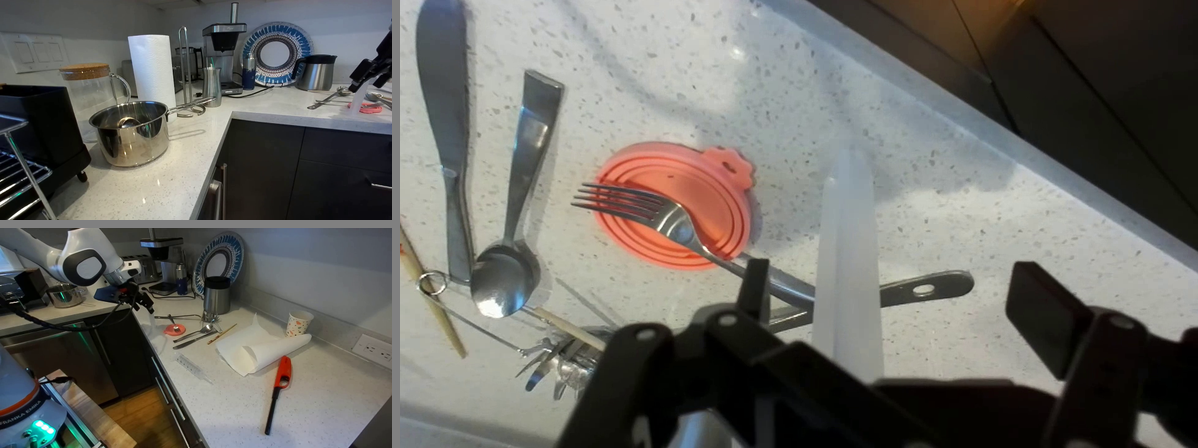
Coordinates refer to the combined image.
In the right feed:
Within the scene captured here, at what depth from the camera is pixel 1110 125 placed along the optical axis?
0.634 metres

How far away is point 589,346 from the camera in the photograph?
0.352 m

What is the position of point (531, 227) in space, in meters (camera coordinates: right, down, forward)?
(-0.175, 0.002, 0.297)

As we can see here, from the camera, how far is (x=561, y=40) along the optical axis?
209 mm

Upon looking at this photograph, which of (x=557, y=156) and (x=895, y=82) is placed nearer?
(x=895, y=82)

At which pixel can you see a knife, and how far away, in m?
(447, 112), 0.235 m

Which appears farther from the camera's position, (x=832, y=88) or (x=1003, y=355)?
(x=1003, y=355)

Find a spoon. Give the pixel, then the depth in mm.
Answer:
(503,281), 297 mm

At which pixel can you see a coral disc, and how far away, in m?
[703, 200], 0.261 m

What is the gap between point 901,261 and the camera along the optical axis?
0.962 ft

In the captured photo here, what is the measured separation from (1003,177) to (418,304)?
17.46 inches

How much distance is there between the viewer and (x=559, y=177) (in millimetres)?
265

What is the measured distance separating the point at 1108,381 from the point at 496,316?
33.6cm

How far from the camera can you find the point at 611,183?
25.1 cm

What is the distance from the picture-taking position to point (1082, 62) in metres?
0.760

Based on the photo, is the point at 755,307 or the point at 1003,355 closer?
the point at 755,307

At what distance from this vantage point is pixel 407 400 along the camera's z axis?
19.64 inches

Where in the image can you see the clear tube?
[846, 255]

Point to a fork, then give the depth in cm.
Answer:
(677, 227), 26.9 cm

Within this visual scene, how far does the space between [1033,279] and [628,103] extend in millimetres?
197

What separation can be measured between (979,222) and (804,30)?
14.8 centimetres

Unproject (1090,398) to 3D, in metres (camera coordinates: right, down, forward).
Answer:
(0.051, 0.031, 0.081)
